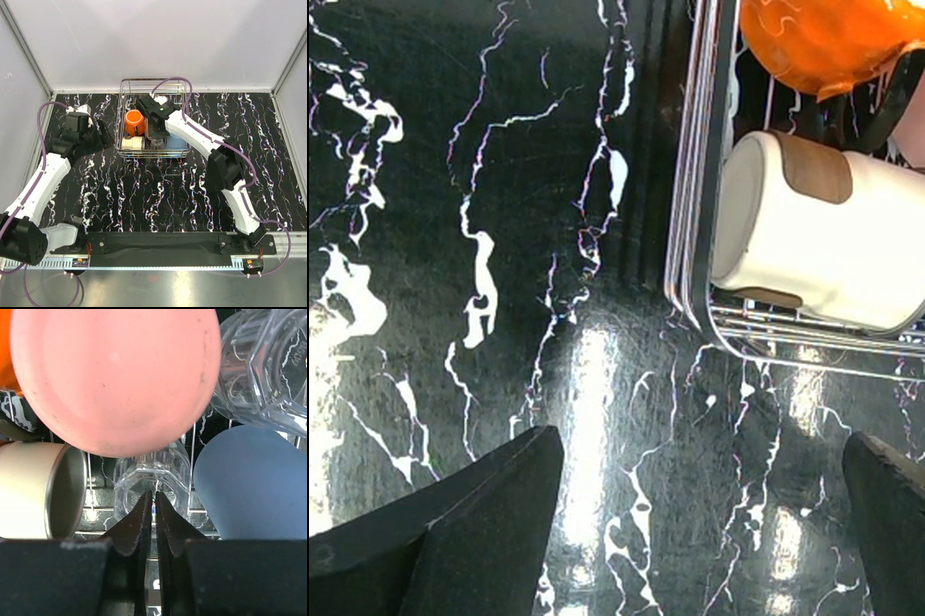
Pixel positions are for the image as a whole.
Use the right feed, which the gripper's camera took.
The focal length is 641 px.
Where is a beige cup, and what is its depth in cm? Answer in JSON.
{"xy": [832, 231], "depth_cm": 24.3}
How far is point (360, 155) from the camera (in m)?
0.266
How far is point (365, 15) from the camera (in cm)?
26.0
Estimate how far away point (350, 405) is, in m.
0.276
